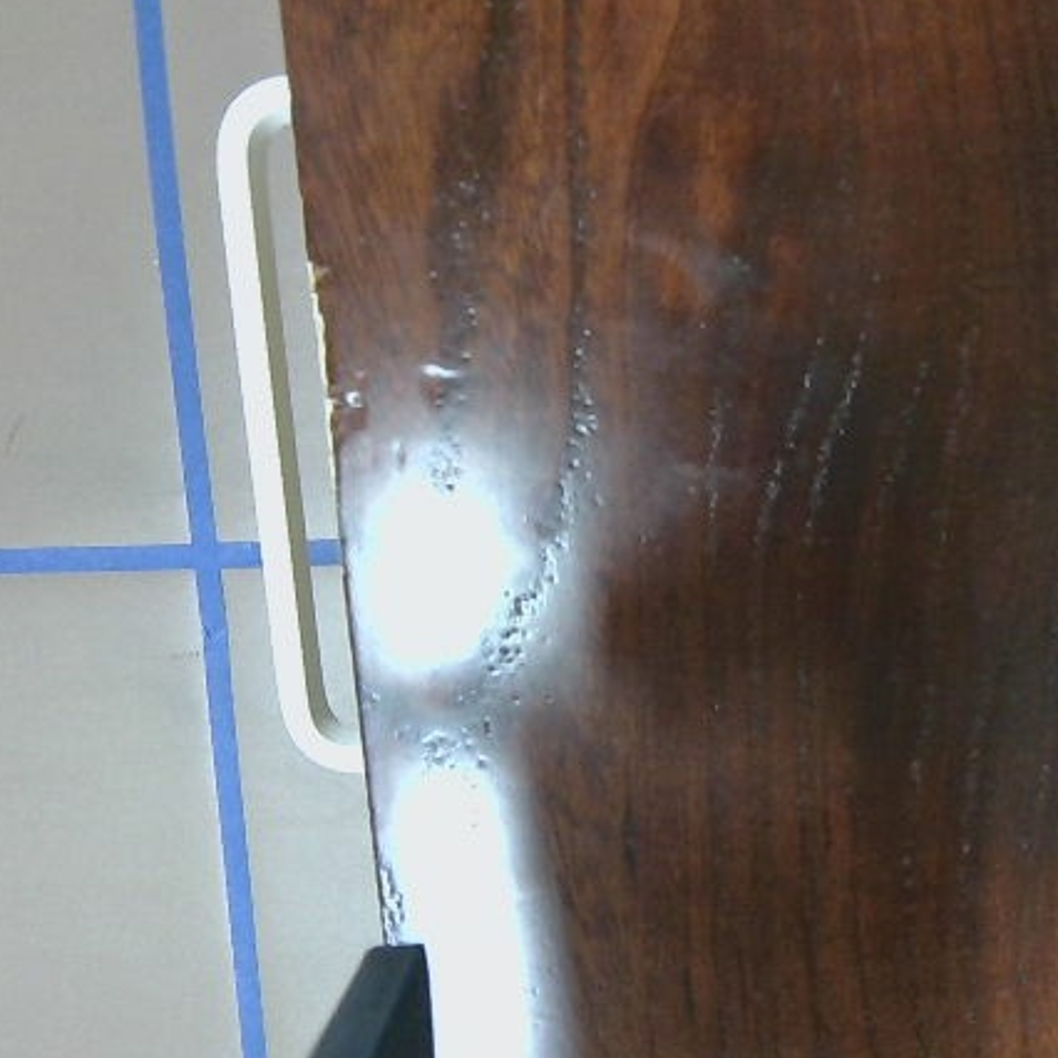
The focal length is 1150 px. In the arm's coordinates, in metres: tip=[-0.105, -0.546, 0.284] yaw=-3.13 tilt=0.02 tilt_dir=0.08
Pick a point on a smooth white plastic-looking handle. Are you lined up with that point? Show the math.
Smooth white plastic-looking handle: pixel (262, 110)
Spot straight below the gripper: (755, 787)
Gap right in the picture ~ -0.109 m
Gap up in the picture ~ 0.148 m
Picture right, in the arm's axes = (cos(yaw), sin(yaw)) = (cos(-3.13), sin(-3.13)) = (-1.000, -0.012)
Picture up, in the arm's axes = (-sin(yaw), cos(yaw)) = (0.012, -1.000)
Move = gap right * picture right + gap up * picture up = -0.109 * (-1.000, -0.012) + 0.148 * (0.012, -1.000) = (0.111, -0.147) m
Goal = tip + move = (-0.105, -0.546) + (0.111, -0.147) = (0.006, -0.693) m
Distance to move = sqrt(0.111**2 + (-0.147)**2) = 0.184 m
Lined up (within 0.02 m)? 0.184 >= 0.02, so no
